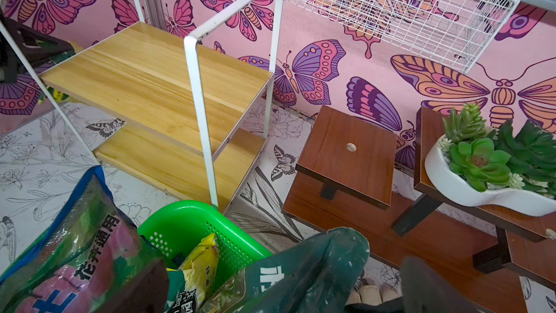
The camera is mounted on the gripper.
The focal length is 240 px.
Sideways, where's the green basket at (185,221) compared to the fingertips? My estimate is 0.161 meters to the left.
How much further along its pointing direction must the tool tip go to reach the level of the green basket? That'd be 0.222 meters.
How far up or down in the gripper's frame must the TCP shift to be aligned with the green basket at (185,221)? The gripper should go 0.196 meters down.
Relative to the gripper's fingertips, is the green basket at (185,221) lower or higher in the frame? The green basket at (185,221) is higher in the frame.
